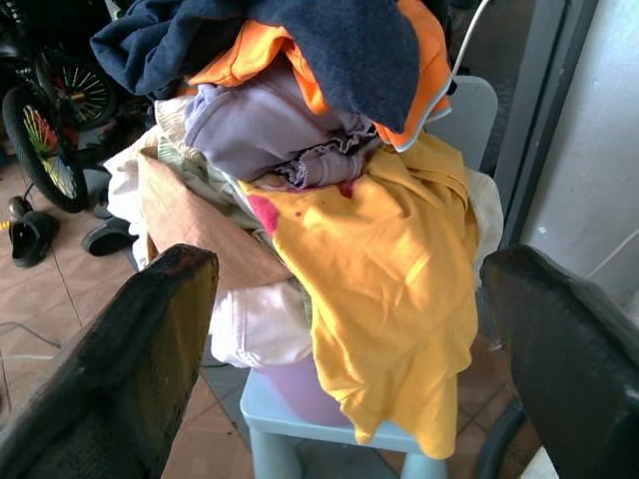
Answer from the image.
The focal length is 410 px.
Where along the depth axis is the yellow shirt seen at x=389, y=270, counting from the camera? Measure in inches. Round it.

10 in.

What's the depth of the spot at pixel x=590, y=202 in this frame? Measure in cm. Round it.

78 cm.

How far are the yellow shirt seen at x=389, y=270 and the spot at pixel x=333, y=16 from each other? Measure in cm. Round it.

15 cm.

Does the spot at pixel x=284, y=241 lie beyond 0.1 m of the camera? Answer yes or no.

Yes.

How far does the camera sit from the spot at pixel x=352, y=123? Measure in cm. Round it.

26 cm.

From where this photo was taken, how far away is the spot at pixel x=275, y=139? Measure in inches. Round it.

10 in.

